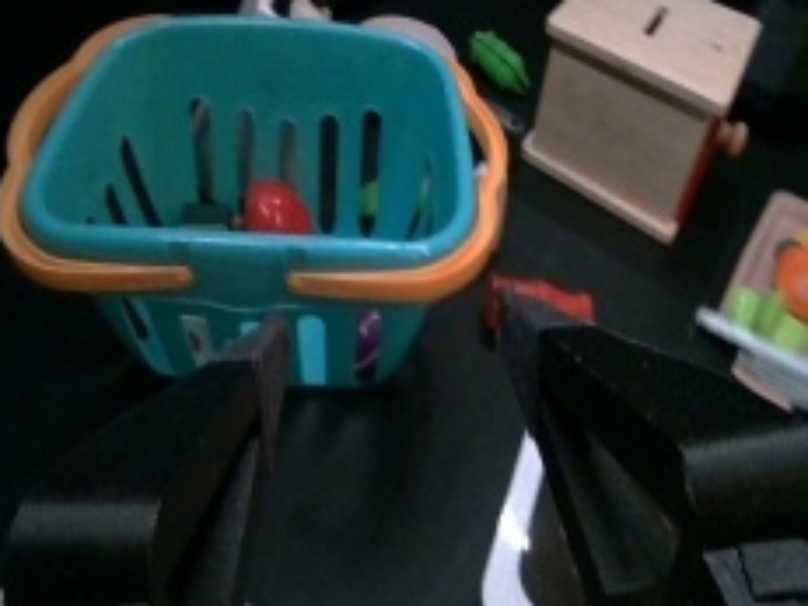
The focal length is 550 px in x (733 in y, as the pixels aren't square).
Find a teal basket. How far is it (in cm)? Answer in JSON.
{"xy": [155, 131], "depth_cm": 39.1}
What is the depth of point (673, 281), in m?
0.440
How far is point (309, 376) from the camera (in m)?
0.344
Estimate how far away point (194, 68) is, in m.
0.392
